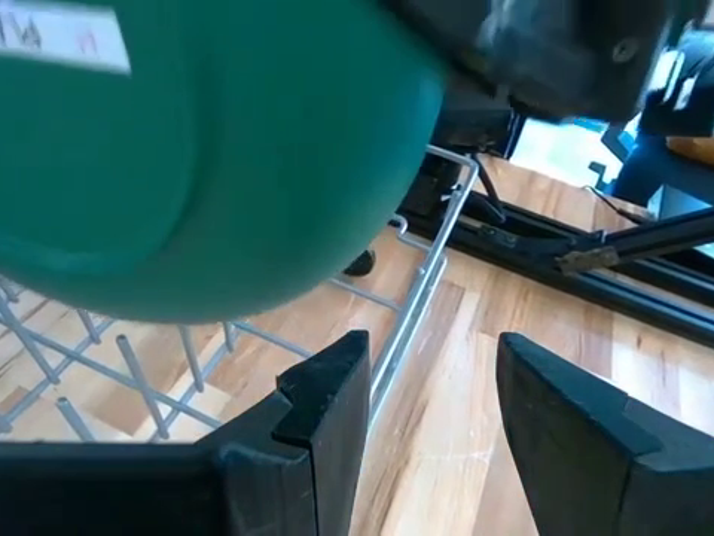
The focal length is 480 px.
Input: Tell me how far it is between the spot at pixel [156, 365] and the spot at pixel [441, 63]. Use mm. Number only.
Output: 307
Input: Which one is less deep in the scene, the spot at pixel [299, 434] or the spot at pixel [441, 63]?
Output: spot at pixel [299, 434]
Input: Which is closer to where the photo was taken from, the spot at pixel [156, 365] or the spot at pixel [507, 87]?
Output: spot at pixel [507, 87]
